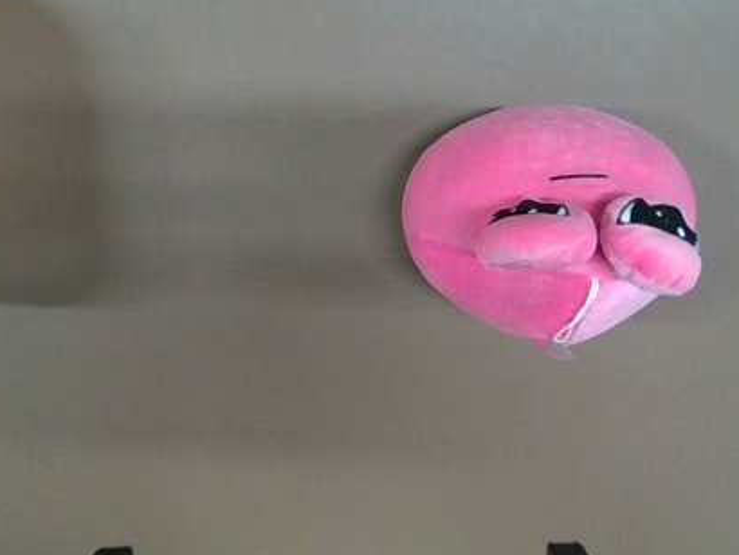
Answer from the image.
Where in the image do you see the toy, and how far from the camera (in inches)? x=538, y=229, 13.5 inches
